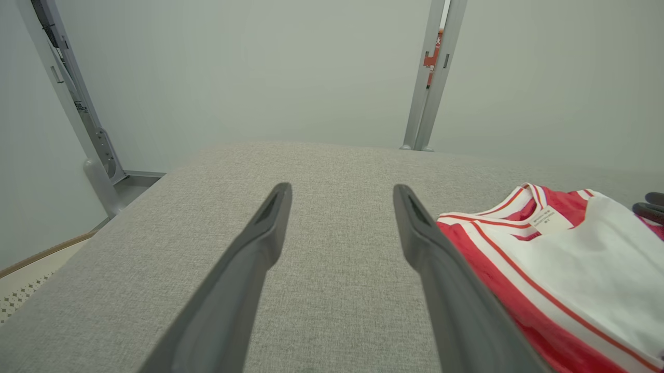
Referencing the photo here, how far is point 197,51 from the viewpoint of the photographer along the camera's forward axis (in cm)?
65.8

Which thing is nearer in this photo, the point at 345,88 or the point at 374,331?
the point at 374,331

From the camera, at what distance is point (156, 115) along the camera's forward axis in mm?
757

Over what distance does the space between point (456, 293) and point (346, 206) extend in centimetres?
23.2

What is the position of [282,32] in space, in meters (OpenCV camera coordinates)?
(-0.125, -0.364, 0.627)

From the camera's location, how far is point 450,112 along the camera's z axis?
70.7 centimetres

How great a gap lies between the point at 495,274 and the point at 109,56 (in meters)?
0.976

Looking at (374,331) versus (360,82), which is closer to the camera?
(374,331)

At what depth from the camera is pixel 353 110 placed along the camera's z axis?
2.367ft

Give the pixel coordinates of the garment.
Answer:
[571, 259]

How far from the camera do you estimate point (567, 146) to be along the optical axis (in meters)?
0.730

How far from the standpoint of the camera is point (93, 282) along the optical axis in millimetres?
213

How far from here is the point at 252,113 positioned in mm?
740

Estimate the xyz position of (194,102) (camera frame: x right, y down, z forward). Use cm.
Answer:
(-40.3, -22.1, 73.2)

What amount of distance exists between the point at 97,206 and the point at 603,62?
1.342 meters

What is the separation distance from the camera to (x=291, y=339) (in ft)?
0.583

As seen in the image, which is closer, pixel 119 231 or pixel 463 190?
pixel 119 231

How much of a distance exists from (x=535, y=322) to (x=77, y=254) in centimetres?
41.4
